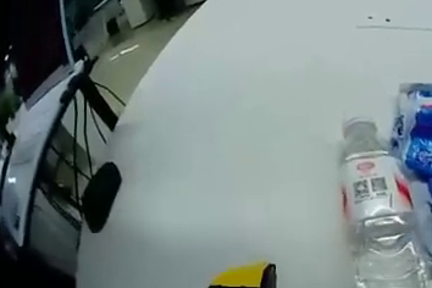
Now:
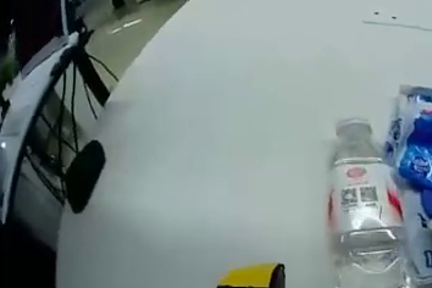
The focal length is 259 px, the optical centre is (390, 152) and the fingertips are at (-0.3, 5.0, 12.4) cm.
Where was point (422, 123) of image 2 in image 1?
[423, 117]
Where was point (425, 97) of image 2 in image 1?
[424, 92]
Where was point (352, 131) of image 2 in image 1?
[358, 131]
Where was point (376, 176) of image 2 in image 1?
[384, 168]
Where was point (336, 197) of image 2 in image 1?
[349, 189]
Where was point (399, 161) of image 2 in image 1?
[405, 154]
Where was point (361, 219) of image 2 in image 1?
[374, 208]
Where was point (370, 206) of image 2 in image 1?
[381, 195]
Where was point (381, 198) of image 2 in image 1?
[390, 187]
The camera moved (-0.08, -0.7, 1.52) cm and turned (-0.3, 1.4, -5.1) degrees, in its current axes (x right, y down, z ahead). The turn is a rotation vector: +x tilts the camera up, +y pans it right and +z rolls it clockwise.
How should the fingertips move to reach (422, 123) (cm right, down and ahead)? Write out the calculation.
In image 1: (423, 117)
Lens distortion: small
With the camera's turn undone = (423, 117) rotated by (0.3, -1.4, 5.1) degrees = (420, 119)
Disparity in y = 119 − 123 = -4 px, too small to triangulate
Estimated depth ≈ 23.5 cm
Right of the camera = (x − centre x) × depth ÷ focal length = (422 − 390) × 23.5 ÷ 259 = 2.9 cm
Down from the camera = (y − centre y) × depth ÷ focal length = (123 − 152) × 23.5 ÷ 259 = -2.6 cm
From the fingertips = (right, down, depth) − fingertips = (2.9, -2.6, 23.5) − (-0.3, 5.0, 12.4) = (3.2, -7.6, 11.1) cm
Between the fingers? no
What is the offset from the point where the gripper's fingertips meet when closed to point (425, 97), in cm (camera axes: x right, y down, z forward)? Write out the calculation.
In image 1: (424, 92)
Lens distortion: small
With the camera's turn undone = (424, 92) rotated by (0.3, -1.4, 5.1) degrees = (423, 94)
Disparity in y = 94 − 97 = -3 px, too small to triangulate
Estimated depth ≈ 29.1 cm
Right of the camera = (x − centre x) × depth ÷ focal length = (425 − 390) × 29.1 ÷ 259 = 3.9 cm
Down from the camera = (y − centre y) × depth ÷ focal length = (97 − 152) × 29.1 ÷ 259 = -6.2 cm
From the fingertips = (right, down, depth) − fingertips = (3.9, -6.2, 29.1) − (-0.3, 5.0, 12.4) = (4.2, -11.2, 16.7) cm
Between the fingers? no
